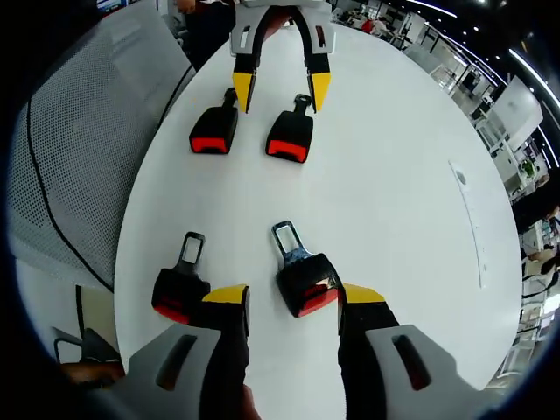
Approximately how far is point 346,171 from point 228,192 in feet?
0.494

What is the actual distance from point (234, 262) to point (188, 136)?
18.6cm

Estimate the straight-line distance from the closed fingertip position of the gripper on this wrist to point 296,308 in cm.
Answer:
2.5

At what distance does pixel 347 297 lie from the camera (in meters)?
0.089

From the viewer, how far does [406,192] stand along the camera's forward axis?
0.240 meters

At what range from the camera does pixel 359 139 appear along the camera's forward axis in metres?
0.267

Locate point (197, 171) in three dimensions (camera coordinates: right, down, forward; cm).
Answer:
(-10.5, -4.5, 19.9)

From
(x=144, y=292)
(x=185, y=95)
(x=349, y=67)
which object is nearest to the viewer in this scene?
(x=144, y=292)

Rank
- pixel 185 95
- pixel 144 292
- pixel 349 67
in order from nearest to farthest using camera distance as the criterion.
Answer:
pixel 144 292 < pixel 185 95 < pixel 349 67

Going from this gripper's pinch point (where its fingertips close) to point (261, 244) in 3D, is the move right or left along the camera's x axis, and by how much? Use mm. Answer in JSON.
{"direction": "left", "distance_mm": 29}

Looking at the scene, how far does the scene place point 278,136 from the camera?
0.649ft

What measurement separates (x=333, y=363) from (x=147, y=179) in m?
0.300

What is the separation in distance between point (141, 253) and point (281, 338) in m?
0.167

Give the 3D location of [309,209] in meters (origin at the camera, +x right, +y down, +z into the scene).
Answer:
(0.025, -0.001, 0.201)

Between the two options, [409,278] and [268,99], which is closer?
[409,278]

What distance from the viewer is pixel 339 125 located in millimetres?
273

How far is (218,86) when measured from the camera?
0.279m

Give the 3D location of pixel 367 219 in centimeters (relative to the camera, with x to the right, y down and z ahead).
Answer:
(9.7, 1.1, 20.9)

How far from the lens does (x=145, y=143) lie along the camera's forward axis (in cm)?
21.6

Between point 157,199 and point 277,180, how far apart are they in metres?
0.145

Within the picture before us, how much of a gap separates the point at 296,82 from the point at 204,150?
0.246m

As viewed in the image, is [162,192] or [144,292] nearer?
[144,292]

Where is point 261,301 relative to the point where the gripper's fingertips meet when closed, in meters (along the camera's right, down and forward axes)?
(-0.027, 0.022, 0.031)

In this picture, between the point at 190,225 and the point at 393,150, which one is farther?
the point at 393,150

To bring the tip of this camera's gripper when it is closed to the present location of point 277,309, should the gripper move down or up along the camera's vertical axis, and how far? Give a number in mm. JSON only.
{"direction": "down", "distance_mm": 30}

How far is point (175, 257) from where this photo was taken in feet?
0.515

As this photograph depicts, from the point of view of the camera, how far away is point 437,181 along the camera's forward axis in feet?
0.895
